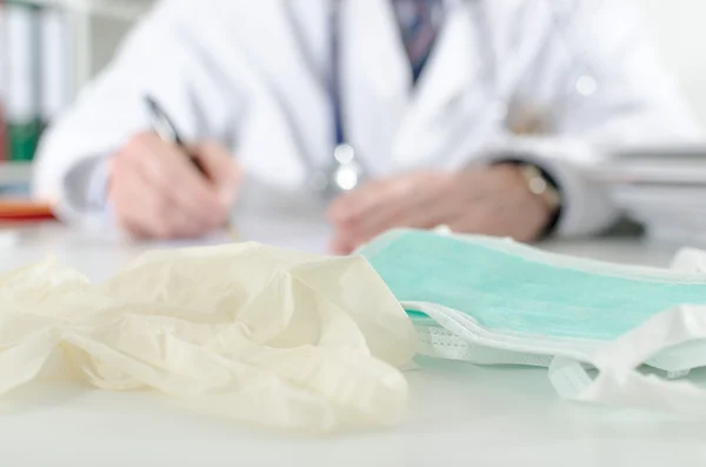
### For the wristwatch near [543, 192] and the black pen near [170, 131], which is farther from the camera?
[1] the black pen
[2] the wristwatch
[1] the black pen

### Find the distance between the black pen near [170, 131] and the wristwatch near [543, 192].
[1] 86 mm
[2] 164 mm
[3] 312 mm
[3] 312 mm

